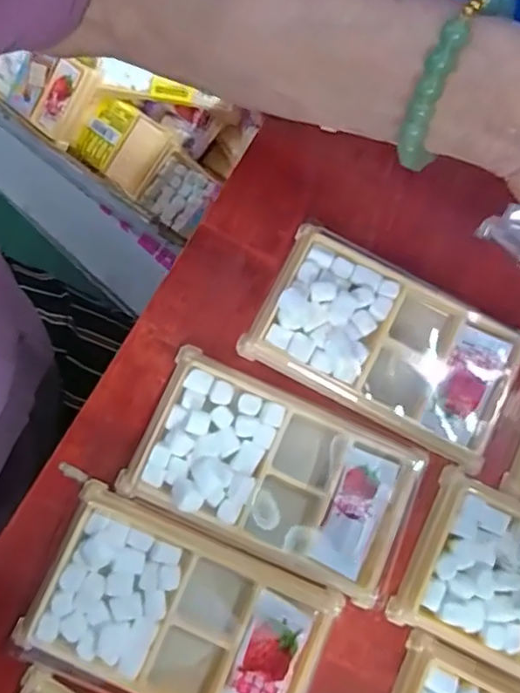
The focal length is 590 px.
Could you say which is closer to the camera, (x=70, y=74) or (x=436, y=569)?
(x=436, y=569)

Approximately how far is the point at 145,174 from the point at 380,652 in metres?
0.425

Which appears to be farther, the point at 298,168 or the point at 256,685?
the point at 298,168

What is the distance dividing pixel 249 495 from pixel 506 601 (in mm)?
134

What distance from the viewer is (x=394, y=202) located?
0.327 meters

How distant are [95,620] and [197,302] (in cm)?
16.2

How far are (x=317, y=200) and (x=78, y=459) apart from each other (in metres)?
0.190

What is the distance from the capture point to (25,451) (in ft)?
1.390

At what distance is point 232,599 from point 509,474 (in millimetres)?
155

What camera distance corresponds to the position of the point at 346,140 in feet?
1.089

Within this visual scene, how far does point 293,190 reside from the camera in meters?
0.331

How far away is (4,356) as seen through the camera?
335 millimetres

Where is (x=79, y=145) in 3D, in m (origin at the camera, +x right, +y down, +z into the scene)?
(-0.167, -0.187, 0.536)

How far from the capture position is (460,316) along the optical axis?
0.311m

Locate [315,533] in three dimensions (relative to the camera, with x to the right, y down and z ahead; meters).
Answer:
(0.027, 0.091, 0.290)

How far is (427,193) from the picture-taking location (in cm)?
32.6

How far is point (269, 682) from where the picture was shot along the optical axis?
0.277 m

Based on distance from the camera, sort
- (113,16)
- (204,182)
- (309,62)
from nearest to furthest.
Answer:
(309,62) < (113,16) < (204,182)

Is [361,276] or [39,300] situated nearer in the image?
[361,276]

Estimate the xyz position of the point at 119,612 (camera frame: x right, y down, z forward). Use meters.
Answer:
(-0.066, 0.125, 0.280)

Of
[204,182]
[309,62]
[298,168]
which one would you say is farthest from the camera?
[204,182]

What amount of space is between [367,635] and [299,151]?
25.9cm

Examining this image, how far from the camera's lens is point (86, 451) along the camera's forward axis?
0.301m
